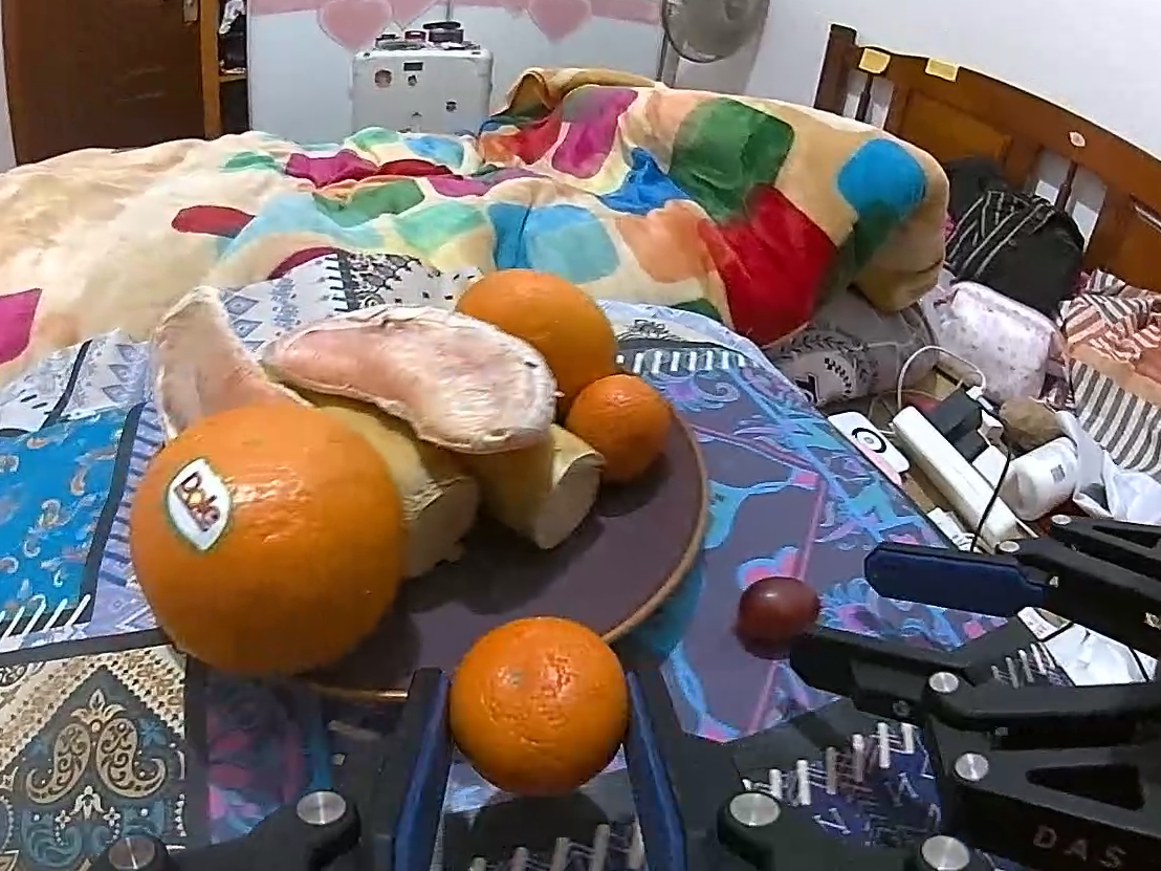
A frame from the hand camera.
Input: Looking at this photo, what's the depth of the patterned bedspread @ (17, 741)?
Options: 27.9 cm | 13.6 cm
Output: 13.6 cm
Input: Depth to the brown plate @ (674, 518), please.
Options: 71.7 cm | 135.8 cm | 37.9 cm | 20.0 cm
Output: 20.0 cm
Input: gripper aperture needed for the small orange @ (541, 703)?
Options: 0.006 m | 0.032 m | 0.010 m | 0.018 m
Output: 0.032 m
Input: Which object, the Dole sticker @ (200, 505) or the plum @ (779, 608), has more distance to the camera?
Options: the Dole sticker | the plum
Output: the plum
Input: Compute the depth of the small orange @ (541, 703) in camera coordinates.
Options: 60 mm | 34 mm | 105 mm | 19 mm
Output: 105 mm
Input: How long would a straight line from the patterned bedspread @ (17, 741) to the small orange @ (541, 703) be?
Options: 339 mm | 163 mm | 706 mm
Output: 163 mm
